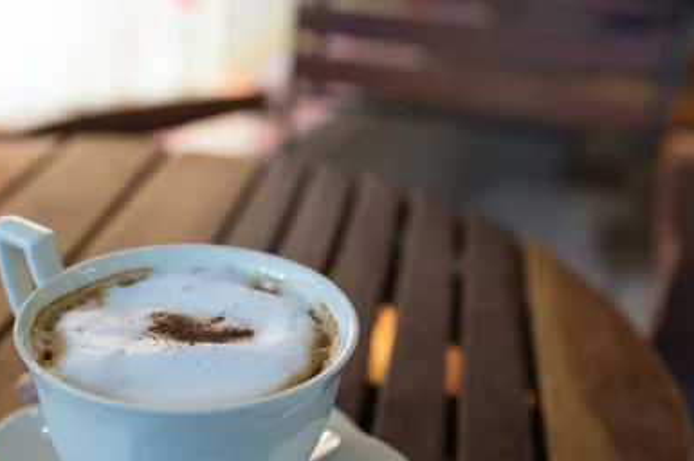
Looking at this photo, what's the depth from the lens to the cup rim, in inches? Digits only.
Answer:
13.8
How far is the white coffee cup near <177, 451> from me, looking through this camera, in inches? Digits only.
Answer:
14.2
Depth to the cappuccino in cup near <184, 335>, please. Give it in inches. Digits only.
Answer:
15.2
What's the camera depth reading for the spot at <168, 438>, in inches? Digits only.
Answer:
14.1
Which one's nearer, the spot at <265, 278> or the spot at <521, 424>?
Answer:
spot at <265, 278>
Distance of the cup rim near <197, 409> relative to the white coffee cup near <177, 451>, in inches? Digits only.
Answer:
0.6
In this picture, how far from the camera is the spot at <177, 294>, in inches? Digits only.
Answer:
16.1
